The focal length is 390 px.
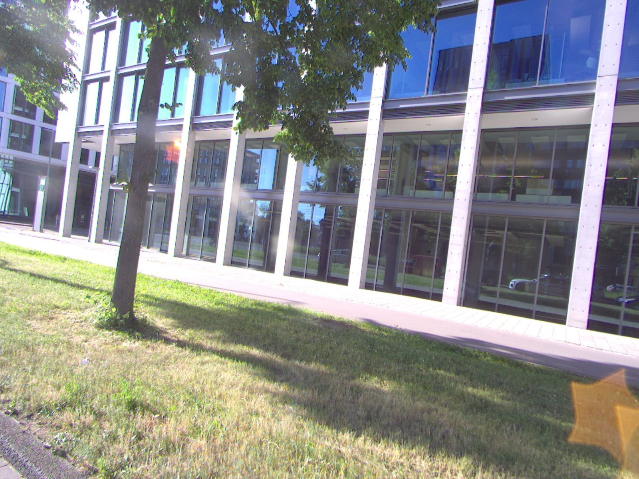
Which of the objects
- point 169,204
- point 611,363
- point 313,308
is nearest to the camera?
point 611,363

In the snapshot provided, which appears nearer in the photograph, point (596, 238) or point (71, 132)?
point (596, 238)

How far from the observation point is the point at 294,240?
58.3 ft

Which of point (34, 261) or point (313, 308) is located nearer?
point (313, 308)

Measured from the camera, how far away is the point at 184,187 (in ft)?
70.9

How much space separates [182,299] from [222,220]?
11.5m

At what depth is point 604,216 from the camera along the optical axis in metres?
12.8

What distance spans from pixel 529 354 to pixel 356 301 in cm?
551

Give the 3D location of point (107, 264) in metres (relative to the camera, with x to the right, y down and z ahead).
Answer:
(-7.97, 0.91, 15.05)

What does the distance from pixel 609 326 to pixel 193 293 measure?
14404mm

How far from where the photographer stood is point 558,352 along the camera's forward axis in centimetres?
796

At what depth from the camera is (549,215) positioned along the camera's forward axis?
13622 millimetres

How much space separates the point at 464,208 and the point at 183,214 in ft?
48.8

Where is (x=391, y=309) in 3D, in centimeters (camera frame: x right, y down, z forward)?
(209, 194, 1122)

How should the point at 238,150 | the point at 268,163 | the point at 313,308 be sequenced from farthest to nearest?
the point at 268,163 → the point at 238,150 → the point at 313,308

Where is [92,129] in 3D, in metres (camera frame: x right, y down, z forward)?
(-15.18, -7.07, 26.99)

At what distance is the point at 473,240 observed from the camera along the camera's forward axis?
1657cm

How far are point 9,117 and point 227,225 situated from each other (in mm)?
36562

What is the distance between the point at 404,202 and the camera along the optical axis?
16.5m

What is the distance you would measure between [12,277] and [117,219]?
24.7m

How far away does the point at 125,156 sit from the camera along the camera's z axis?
31209 millimetres

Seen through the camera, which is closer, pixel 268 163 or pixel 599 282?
pixel 599 282

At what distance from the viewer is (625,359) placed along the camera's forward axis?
8063mm
